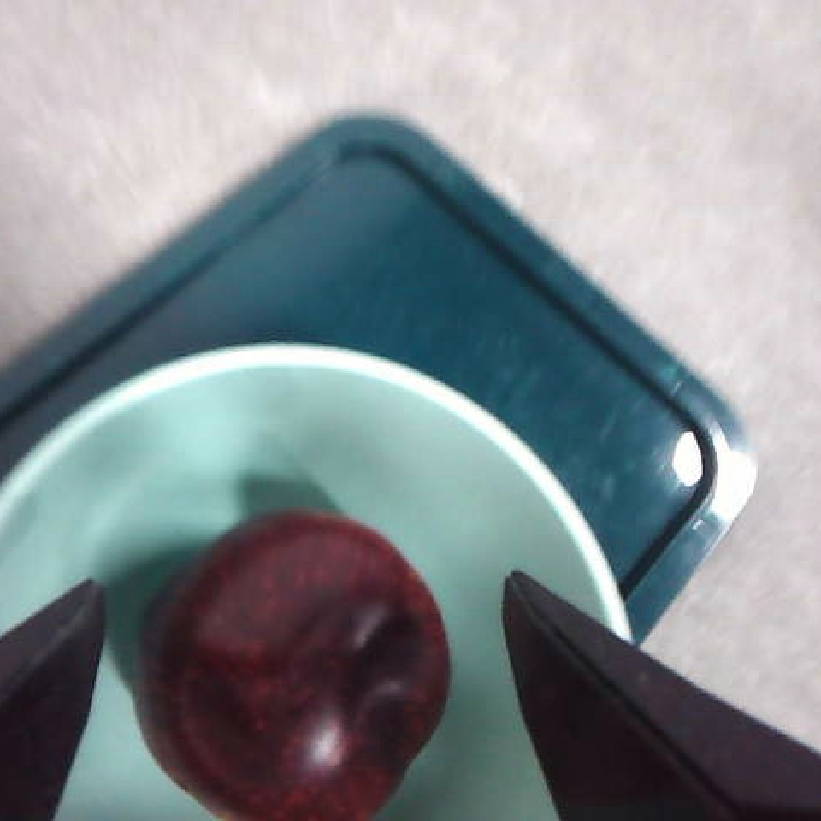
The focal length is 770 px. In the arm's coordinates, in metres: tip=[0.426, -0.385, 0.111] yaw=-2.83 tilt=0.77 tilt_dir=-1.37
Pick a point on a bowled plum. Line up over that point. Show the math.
Bowled plum: pixel (295, 664)
Going straight down, the gripper lands at: (303, 613)
Gap right in the picture: about -0.002 m
Gap up in the picture: about -0.009 m
Picture right, in the arm's axes = (cos(yaw), sin(yaw)) = (cos(-2.83), sin(-2.83)) = (-0.952, -0.307)
Picture up, in the arm's axes = (-sin(yaw), cos(yaw)) = (0.307, -0.952)
Move = gap right * picture right + gap up * picture up = -0.002 * (-0.952, -0.307) + (-0.009) * (0.307, -0.952) = (-0.001, 0.009) m
New position = tip + move = (0.426, -0.385) + (-0.001, 0.009) = (0.425, -0.376) m
Distance to move = sqrt((-0.001)^2 + 0.009^2) = 0.009 m
Lined up already (within 0.02 m)? 0.009 < 0.02, so yes
